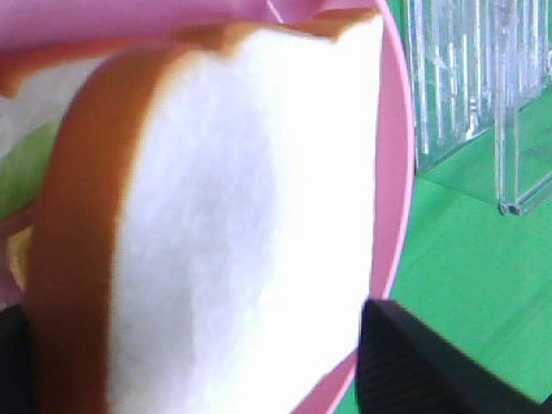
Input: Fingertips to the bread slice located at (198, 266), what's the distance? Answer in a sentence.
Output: The gap between the jaw tips and the bread slice located at (198, 266) is about 0.017 meters.
